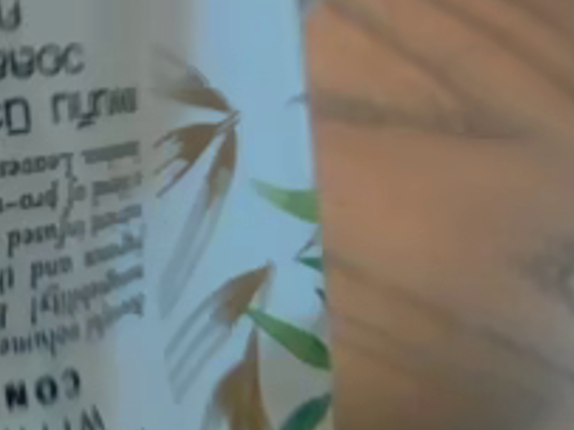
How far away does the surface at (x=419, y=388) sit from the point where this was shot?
32.3 centimeters
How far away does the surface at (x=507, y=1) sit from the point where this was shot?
20.8 centimeters
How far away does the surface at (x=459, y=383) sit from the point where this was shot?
32.0 centimeters
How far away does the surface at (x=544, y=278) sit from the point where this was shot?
28.0 centimeters
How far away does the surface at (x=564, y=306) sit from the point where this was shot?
29.1 centimeters
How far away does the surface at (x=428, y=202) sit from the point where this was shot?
25.4 centimeters
